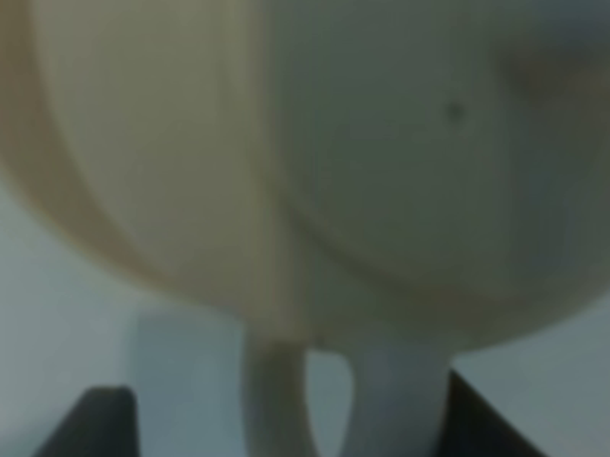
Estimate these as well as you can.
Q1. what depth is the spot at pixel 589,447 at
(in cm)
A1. 20.5 centimeters

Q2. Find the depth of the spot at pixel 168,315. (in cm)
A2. 16.1 centimeters

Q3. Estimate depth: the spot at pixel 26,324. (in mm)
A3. 152 millimeters

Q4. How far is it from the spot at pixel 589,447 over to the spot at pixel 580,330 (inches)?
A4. 1.1 inches

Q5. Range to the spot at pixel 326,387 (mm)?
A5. 176 millimeters

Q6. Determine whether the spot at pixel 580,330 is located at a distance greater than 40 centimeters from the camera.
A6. no

